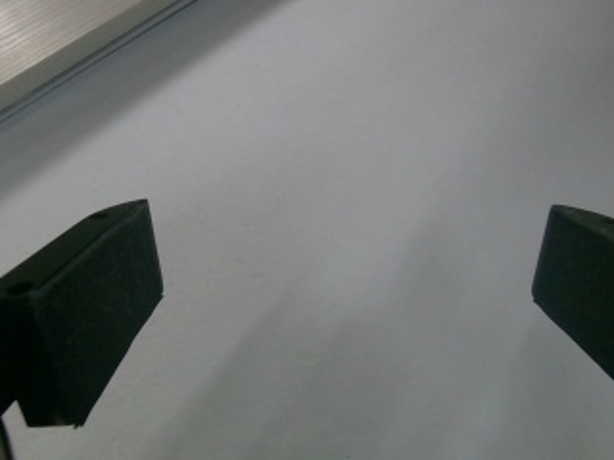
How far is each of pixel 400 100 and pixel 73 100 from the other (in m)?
0.151

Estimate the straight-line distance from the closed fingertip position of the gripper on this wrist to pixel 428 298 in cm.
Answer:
4.4

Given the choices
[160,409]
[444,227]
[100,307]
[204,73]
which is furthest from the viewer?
[204,73]

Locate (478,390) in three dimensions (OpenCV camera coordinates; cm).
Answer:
(5.1, 4.8, 12.2)

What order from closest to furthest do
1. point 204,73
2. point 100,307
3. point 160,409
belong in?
1. point 100,307
2. point 160,409
3. point 204,73

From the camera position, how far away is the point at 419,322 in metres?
0.134

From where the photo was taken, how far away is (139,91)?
19.8cm

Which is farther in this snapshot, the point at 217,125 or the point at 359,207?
the point at 217,125

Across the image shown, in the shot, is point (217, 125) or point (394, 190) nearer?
point (394, 190)

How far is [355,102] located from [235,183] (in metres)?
0.066

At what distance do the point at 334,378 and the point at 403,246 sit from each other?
5.2 centimetres

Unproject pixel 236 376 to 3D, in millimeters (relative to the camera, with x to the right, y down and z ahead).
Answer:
(-21, 45, 129)

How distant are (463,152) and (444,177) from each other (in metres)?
0.016

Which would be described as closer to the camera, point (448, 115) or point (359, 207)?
point (359, 207)

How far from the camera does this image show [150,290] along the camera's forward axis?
0.094 metres

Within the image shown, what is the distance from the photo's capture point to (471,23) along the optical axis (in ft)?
0.691

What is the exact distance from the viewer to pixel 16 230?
0.530 ft

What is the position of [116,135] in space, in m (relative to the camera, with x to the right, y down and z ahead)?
(-0.083, -0.042, 0.184)

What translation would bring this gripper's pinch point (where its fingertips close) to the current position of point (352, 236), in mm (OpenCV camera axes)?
(3, 0, 40)

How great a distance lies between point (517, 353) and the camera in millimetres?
127

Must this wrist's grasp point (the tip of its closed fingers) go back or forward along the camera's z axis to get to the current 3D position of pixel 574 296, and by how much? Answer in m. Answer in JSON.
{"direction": "back", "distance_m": 0.032}

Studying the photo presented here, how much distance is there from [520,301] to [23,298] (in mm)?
135

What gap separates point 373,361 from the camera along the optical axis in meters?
0.129

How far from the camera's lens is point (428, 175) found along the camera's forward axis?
16.4 centimetres

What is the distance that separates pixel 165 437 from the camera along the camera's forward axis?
0.121 meters

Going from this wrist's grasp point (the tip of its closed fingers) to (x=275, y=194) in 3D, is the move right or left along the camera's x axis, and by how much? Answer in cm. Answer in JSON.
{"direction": "left", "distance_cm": 2.5}

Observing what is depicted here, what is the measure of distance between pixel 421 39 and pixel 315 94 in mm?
65
